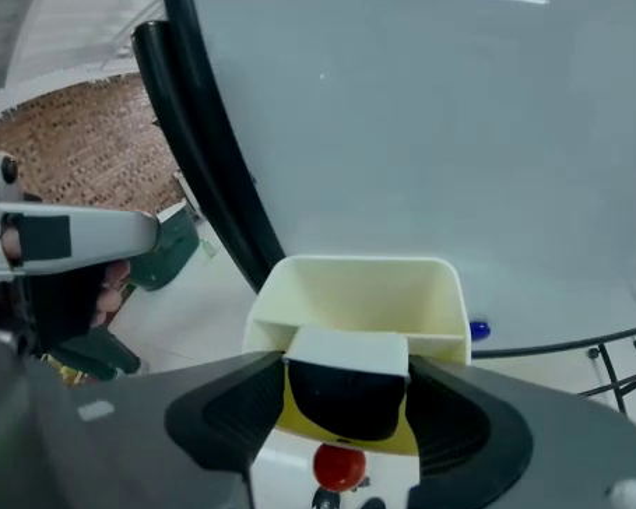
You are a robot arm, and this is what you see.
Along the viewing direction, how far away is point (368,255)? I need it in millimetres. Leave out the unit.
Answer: 135
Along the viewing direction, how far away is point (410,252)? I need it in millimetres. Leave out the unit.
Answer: 125
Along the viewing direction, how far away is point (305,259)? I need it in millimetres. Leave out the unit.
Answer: 144
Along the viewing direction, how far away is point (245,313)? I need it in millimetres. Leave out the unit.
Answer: 1570
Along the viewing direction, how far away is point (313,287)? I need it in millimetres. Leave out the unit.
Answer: 154
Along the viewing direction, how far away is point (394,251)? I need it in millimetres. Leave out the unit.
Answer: 128
